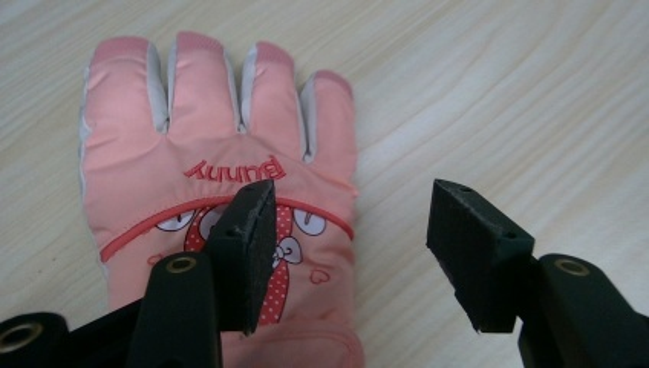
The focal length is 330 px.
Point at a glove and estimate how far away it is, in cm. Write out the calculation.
Position in the image: (172, 155)
Edges: (84, 205), (354, 197)
Size in pixels = sqrt((354 - 84)^2 + (205 - 197)^2) = 270 px
True size ≈ 9.3 cm
Depth = focal length * true size / size in pixels = 330 * 9.3 / 270 = 11.4 cm
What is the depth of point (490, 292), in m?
0.072
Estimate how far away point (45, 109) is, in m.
0.182
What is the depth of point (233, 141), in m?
0.126
